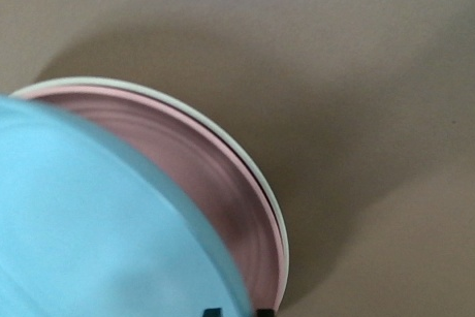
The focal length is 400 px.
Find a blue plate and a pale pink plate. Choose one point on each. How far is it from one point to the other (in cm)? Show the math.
Blue plate: pixel (76, 254), depth ≈ 18.5 cm
Pale pink plate: pixel (215, 209), depth ≈ 18.8 cm
Difference in the image plane ≈ 6.7 cm
Depth difference = 18.8 − 18.5 = 0.3 cm
Distance = √(difference in the image plane² + depth difference²) = √(6.7² + 0.3²) = 6.7 cm
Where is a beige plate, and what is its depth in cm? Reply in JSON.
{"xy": [261, 181], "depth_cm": 17.6}
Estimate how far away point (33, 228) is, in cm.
18.2
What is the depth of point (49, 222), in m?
0.179
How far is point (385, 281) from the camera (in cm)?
23.3
